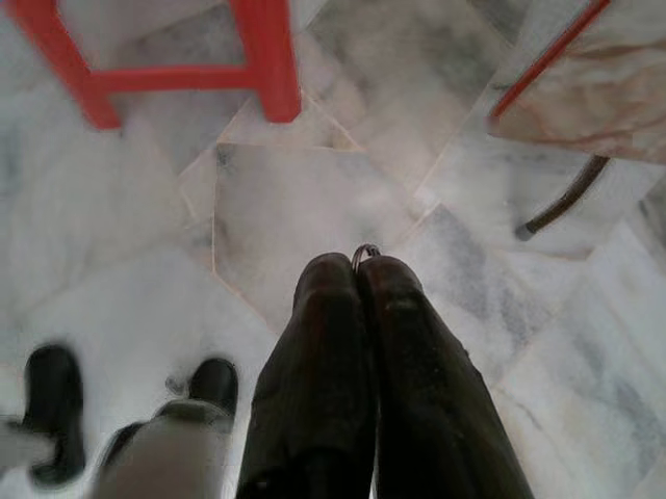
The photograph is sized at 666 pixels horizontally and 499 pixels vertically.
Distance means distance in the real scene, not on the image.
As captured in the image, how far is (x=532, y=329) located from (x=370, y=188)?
0.353m

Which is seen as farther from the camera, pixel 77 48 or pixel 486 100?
pixel 486 100

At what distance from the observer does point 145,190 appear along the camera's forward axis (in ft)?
2.116

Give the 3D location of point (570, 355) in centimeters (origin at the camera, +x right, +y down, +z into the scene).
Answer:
(40.1, 18.3, 68.7)

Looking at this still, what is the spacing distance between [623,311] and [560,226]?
0.181 metres

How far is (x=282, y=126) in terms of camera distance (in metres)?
0.679

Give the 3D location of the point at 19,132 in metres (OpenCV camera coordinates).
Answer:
(-0.473, -0.172, 0.639)

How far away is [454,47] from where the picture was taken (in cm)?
72.9

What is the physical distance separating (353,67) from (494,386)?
0.577m

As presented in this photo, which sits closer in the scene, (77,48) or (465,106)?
(77,48)

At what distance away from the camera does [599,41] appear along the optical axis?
0.934 ft

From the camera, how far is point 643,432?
0.686 metres

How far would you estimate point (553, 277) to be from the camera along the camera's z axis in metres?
0.699

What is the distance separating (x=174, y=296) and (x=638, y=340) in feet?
2.520

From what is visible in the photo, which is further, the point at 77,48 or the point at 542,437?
the point at 542,437

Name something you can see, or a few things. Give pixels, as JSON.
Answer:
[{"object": "thin metal key ring", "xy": [366, 250]}]

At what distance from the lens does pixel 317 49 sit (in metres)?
0.703

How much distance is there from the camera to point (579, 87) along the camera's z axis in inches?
13.26
